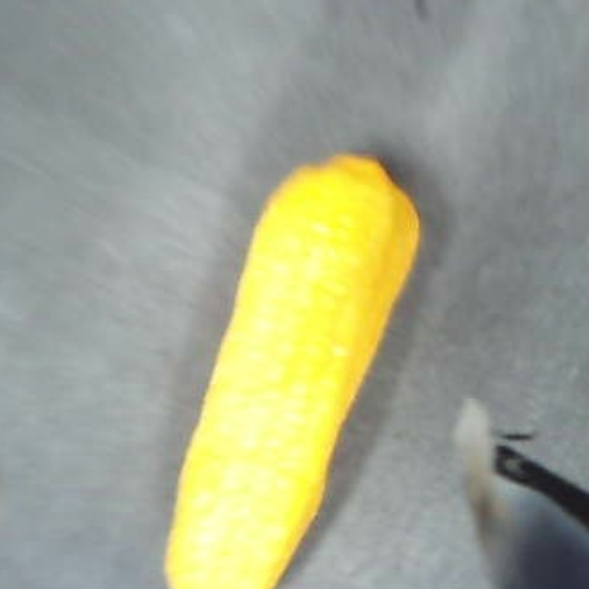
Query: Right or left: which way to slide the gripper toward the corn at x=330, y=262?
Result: right
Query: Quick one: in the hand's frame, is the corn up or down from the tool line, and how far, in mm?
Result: up by 7
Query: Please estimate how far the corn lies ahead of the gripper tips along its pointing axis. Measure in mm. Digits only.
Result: 76
